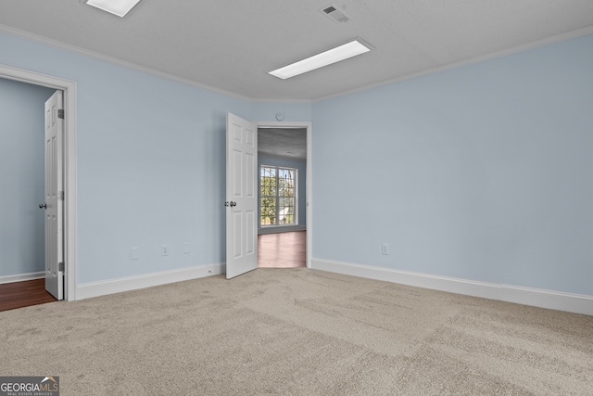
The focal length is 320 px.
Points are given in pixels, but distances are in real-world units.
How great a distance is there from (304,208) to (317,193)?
22.9 feet

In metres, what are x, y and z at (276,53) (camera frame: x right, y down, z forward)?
(-0.21, -1.53, 3.40)

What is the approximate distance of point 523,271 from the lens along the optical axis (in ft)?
10.4

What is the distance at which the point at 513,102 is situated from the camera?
3.28m

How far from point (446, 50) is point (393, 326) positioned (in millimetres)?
2787

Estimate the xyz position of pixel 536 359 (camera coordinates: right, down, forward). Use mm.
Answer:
(1537, 1031, 2053)

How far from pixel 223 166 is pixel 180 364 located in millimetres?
3113

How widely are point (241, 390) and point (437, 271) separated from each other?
2828 millimetres

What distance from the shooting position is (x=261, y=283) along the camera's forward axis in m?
3.97

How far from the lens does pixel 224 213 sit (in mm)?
4680

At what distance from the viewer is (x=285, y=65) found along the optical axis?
12.1 feet

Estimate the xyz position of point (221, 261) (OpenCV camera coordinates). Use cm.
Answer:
(-107, 90, 459)

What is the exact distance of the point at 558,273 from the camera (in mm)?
3008

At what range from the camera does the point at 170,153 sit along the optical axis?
406 cm

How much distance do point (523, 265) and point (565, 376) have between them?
1.54 metres

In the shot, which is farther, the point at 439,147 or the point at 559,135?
the point at 439,147

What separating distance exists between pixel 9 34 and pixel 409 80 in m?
4.17

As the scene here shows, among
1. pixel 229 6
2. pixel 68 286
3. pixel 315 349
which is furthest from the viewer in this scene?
pixel 68 286

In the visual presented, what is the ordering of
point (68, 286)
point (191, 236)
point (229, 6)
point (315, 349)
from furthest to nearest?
point (191, 236) > point (68, 286) > point (229, 6) > point (315, 349)

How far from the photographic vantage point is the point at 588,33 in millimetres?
2889

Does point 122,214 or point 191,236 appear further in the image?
point 191,236

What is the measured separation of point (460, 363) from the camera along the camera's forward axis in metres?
2.00
